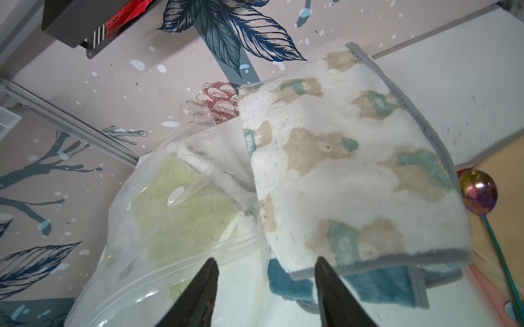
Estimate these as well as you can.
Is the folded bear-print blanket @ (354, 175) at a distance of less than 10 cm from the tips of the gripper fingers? no
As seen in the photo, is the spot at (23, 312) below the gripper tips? yes
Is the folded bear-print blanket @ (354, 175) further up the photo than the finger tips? yes
